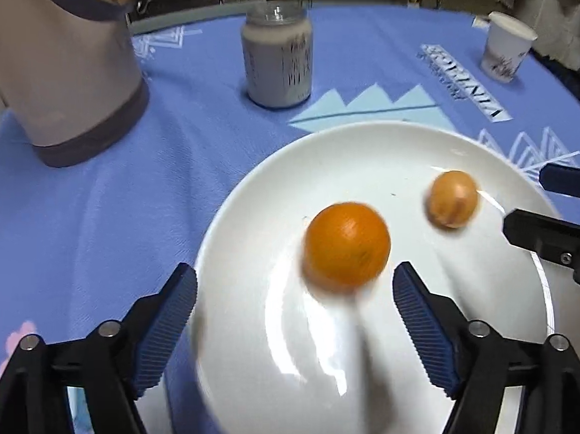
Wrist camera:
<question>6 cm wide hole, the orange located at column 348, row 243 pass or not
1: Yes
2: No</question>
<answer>1</answer>
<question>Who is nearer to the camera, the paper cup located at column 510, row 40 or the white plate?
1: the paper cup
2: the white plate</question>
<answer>2</answer>
